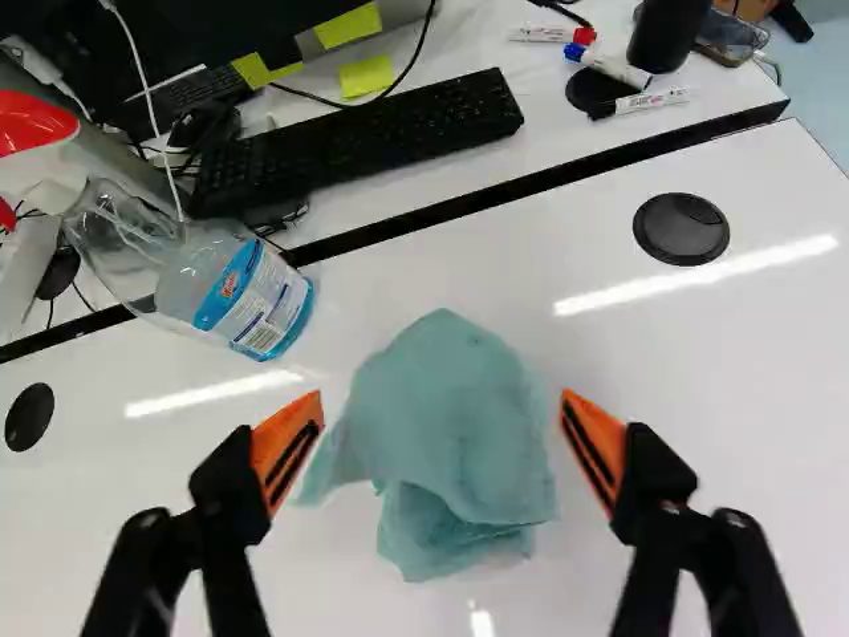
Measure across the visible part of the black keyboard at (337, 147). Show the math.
Actual size ≈ 43.0 cm
Endpoints: (195, 189), (512, 96)
Size in the image = √((512 - 195)² + (189 - 96)²) = 330 px
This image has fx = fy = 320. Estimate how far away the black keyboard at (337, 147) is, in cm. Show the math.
Distance from the camera = focal length × actual size / size in the image = 320 × 43.0 / 330 = 41.7 cm
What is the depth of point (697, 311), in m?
0.30
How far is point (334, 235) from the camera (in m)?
0.40
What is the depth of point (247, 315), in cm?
29.4
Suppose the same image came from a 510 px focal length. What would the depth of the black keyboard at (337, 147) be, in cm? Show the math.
Distance from the camera = focal length × actual size / size in the image = 510 × 43.0 / 330 = 66.5 cm
